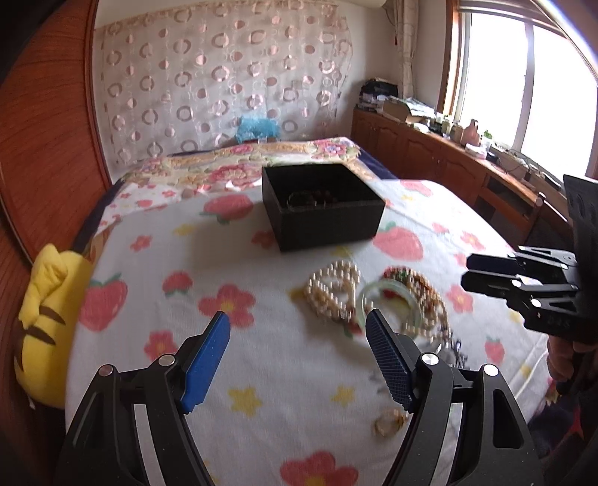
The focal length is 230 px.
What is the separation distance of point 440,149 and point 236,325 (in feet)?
5.295

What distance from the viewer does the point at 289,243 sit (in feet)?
0.829

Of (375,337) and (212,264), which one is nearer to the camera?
(375,337)

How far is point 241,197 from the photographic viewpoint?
35.2 cm

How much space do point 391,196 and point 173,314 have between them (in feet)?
1.260

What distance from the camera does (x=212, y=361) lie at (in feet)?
0.280

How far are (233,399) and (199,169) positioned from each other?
3.944 ft

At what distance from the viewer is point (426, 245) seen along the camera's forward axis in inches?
11.38

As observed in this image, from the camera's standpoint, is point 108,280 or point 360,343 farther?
point 108,280

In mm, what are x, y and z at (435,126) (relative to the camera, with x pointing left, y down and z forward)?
(-1113, -1039, 1417)

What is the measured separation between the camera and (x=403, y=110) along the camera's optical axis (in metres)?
1.391

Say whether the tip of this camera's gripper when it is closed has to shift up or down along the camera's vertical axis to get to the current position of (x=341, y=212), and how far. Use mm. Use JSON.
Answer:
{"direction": "up", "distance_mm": 80}

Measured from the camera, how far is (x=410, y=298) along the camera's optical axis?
209mm

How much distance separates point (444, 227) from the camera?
0.328m

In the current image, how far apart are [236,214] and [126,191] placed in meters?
0.872

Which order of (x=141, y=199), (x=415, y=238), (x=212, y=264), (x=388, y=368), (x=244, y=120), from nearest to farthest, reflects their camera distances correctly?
(x=388, y=368) < (x=212, y=264) < (x=415, y=238) < (x=141, y=199) < (x=244, y=120)

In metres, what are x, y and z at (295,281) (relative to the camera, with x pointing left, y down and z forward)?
(0.004, 0.027, 0.232)

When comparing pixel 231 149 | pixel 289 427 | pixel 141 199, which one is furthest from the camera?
pixel 231 149

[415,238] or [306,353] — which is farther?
[415,238]

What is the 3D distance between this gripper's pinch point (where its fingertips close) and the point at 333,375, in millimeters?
74

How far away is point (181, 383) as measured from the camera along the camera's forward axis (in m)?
0.061

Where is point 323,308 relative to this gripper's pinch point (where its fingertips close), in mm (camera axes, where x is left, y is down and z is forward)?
(-23, 14, 73)

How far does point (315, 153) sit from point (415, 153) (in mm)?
790

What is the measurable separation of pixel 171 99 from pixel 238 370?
209.0 cm

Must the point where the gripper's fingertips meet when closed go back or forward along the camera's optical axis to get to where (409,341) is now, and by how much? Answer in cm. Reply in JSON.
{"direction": "back", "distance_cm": 4.8}

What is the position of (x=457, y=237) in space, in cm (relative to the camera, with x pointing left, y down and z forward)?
(-25.8, -2.8, 31.0)

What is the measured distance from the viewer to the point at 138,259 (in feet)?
0.782
